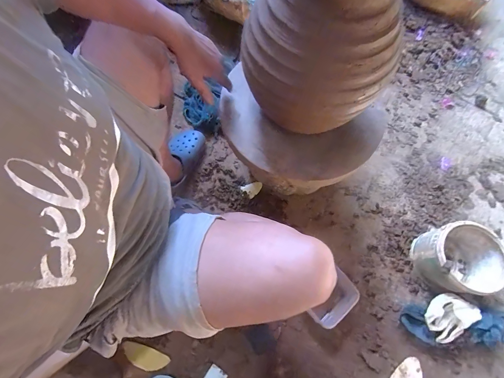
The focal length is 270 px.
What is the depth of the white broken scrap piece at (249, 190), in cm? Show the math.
Endpoints: (247, 195), (261, 182)
True span ≈ 6.2 cm
Span in the image = sqrt((261 - 247)^2 + (195 - 182)^2) = 19 px
Depth = focal length * true span / span in the image = 270 * 6.2 / 19 = 88.1 cm
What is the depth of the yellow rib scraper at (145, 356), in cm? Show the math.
Endpoints: (121, 344), (167, 364)
True span ≈ 13.0 cm
Span in the image = sqrt((167 - 121)^2 + (364 - 344)^2) = 50 px
Depth = focal length * true span / span in the image = 270 * 13.0 / 50 = 70.2 cm
